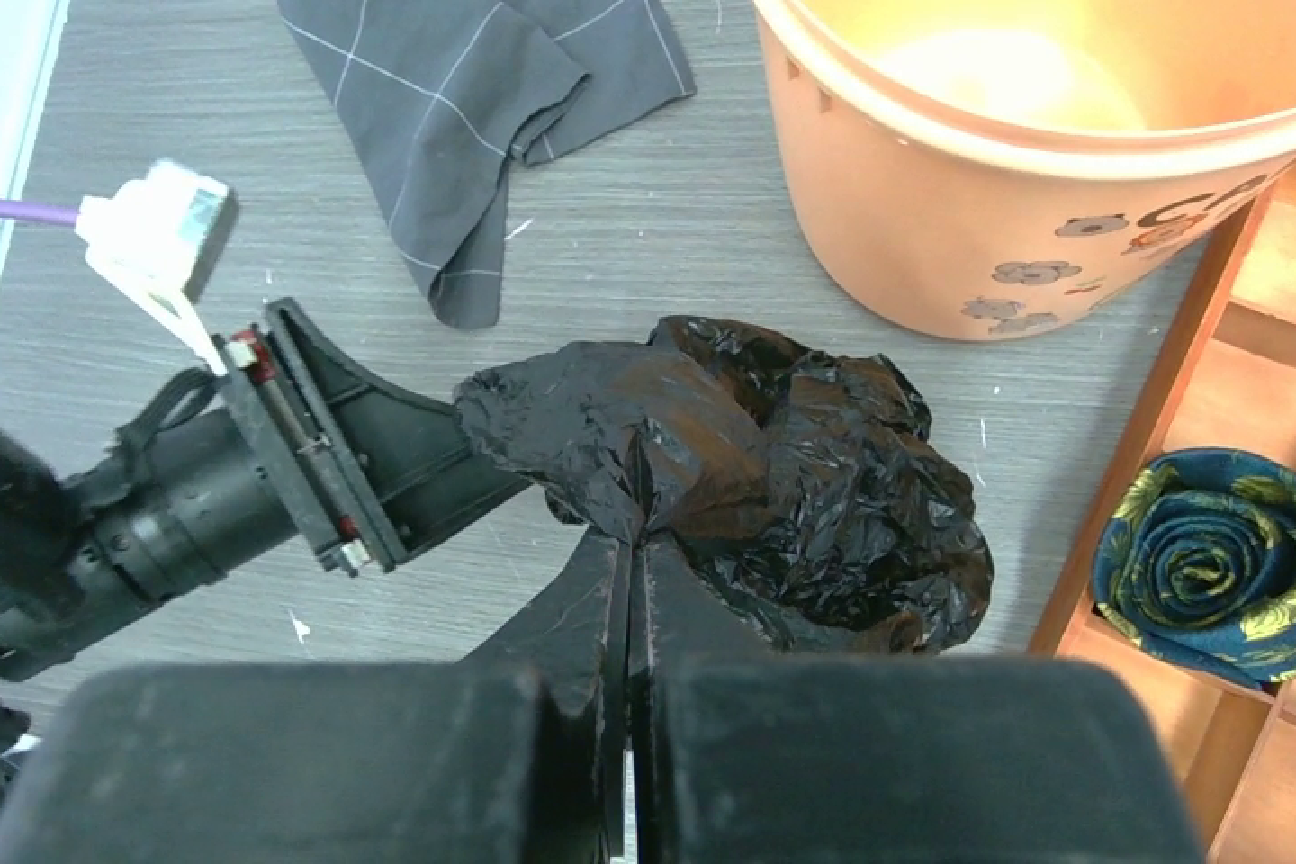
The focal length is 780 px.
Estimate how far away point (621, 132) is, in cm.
50.6
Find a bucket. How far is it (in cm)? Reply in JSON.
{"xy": [1025, 143], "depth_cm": 21.2}
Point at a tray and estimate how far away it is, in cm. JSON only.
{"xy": [1295, 332], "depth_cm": 37.0}
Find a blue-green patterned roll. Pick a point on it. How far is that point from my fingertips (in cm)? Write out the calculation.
Where the fingertips would meet: pixel (631, 536), depth ≈ 14.9 cm
Blue-green patterned roll: pixel (1226, 589), depth ≈ 34.2 cm
Forward = object depth - fingertip depth = 34.2 - 14.9 = 19.3 cm
Right of the fingertips ≈ 26.0 cm
Down from the fingertips ≈ 4.8 cm
Straight-line distance = √(forward² + right² + down²) = √(19.3² + 26.0² + 4.8²) = 32.7 cm
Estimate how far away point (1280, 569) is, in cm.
32.1
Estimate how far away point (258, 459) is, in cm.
27.1
